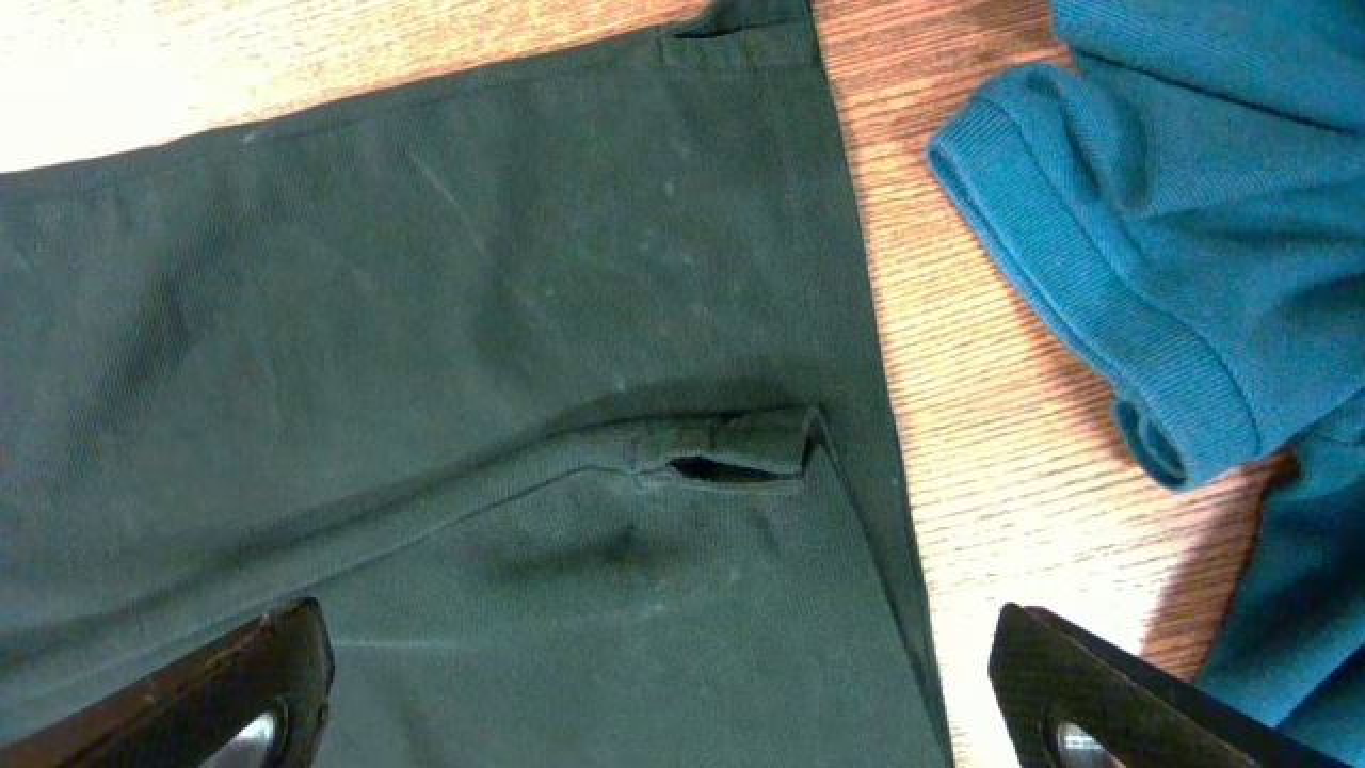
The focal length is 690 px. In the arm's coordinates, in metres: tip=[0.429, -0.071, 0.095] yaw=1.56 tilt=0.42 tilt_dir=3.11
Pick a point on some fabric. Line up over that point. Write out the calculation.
Fabric: pixel (1154, 178)
Spot straight below the gripper: (674, 498)
Gap right in the picture: about 0.124 m
Gap up in the picture: about 0.087 m
Picture right, in the arm's axes = (cos(yaw), sin(yaw)) = (cos(1.56), sin(1.56)) = (0.011, 1.000)
Picture up, in the arm's axes = (-sin(yaw), cos(yaw)) = (-1.000, 0.011)
Move = gap right * picture right + gap up * picture up = 0.124 * (0.011, 1.000) + 0.087 * (-1.000, 0.011) = (-0.086, 0.125) m
Goal = tip + move = (0.429, -0.071) + (-0.086, 0.125) = (0.343, 0.054) m
Length of the move = sqrt((-0.086)^2 + 0.125^2) = 0.152 m
Already lined up (within 0.02 m)? 0.152 >= 0.02, so no
